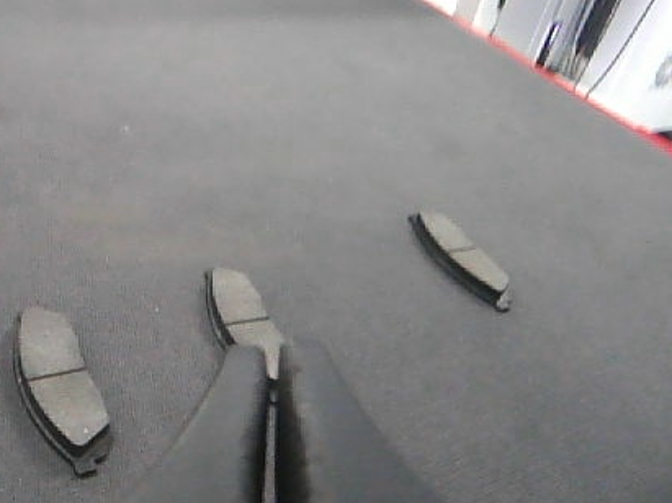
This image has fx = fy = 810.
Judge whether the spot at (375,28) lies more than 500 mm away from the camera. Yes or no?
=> yes
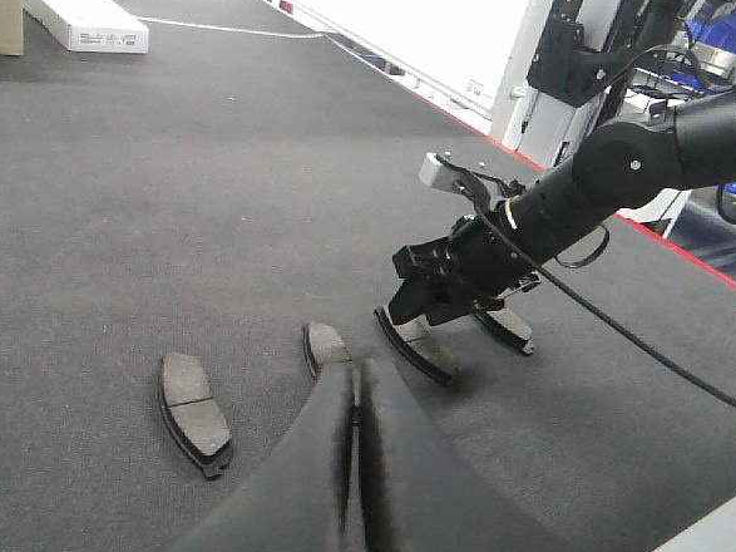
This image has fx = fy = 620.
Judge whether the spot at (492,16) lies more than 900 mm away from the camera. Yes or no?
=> yes
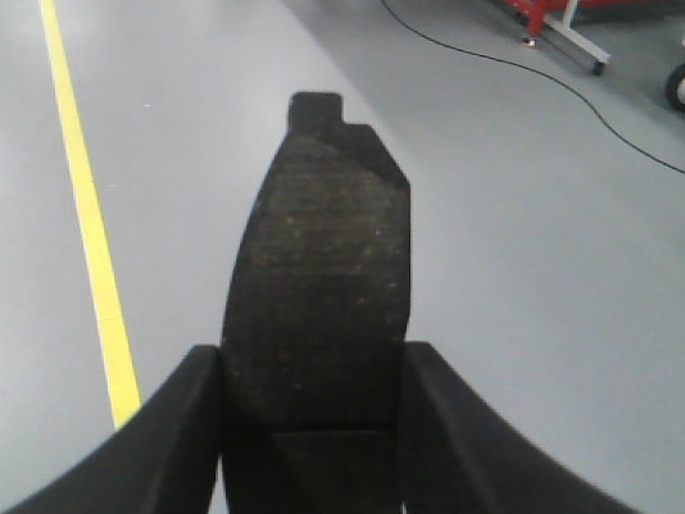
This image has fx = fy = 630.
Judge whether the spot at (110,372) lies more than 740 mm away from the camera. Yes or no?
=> yes
